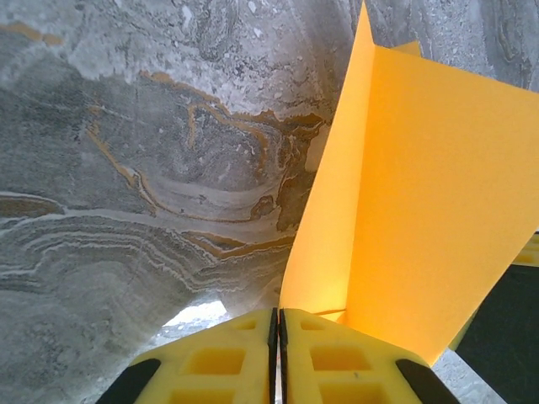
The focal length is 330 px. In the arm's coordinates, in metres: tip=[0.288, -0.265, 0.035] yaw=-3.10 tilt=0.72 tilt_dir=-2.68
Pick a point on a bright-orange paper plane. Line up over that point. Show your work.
Bright-orange paper plane: at (422, 209)
Spot straight below the gripper: (237, 299)
Gap right in the picture ~ 0.055 m
Gap up in the picture ~ 0.028 m
Picture right, in the arm's axes = (cos(yaw), sin(yaw)) = (cos(-3.10), sin(-3.10)) = (-0.999, -0.042)
Picture up, in the arm's axes = (-sin(yaw), cos(yaw)) = (0.042, -0.999)
Move = gap right * picture right + gap up * picture up = 0.055 * (-0.999, -0.042) + 0.028 * (0.042, -0.999) = (-0.054, -0.030) m
Goal = tip + move = (0.288, -0.265) + (-0.054, -0.030) = (0.234, -0.295) m
Length of the move = sqrt((-0.054)**2 + (-0.030)**2) = 0.062 m
Already lined up (within 0.02 m)? 0.062 >= 0.02, so no
